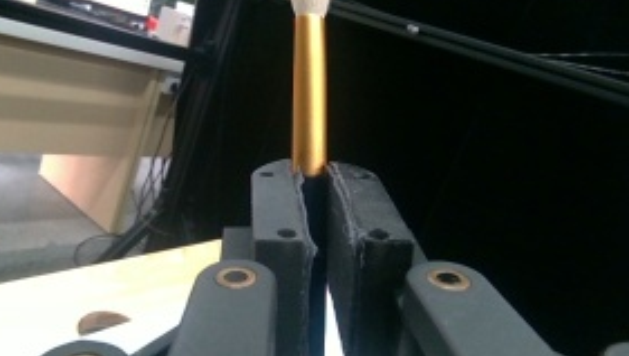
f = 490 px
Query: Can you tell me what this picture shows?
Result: A dark grey robotic gripper holds a gold-handled brush upright above a light wooden surface, with a black backdrop and a desk behind it.
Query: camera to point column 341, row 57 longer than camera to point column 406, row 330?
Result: yes
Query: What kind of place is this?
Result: It looks like an indoor workspace with a light wooden surface, a desk and a black backdrop.
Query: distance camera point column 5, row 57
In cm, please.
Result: 126 centimeters
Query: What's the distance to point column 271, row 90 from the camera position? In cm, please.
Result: 132 centimeters
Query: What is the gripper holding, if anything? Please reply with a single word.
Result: Brush
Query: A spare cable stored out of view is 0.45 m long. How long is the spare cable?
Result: 0.45 m
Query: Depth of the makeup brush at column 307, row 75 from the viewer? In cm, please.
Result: 12 centimeters
